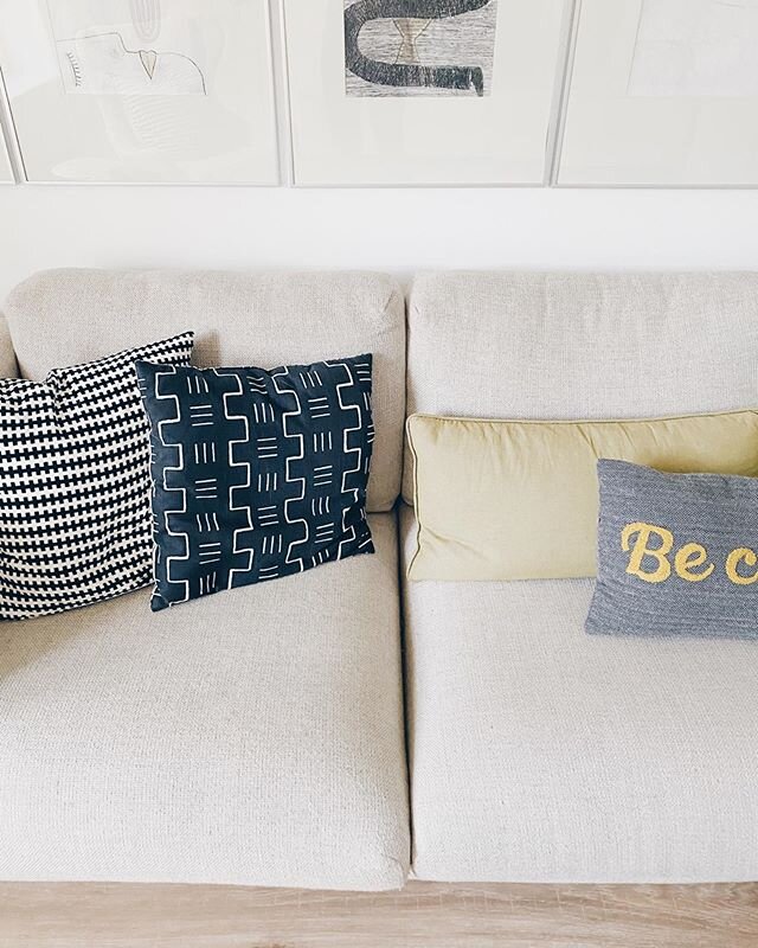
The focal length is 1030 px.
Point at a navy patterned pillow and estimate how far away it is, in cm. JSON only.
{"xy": [255, 472], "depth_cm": 186.8}
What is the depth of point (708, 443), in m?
1.907
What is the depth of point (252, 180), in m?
2.126
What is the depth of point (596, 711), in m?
1.672
